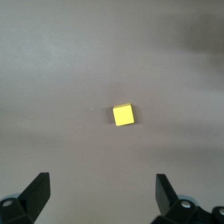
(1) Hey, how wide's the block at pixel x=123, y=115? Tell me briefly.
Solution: 5.3 cm
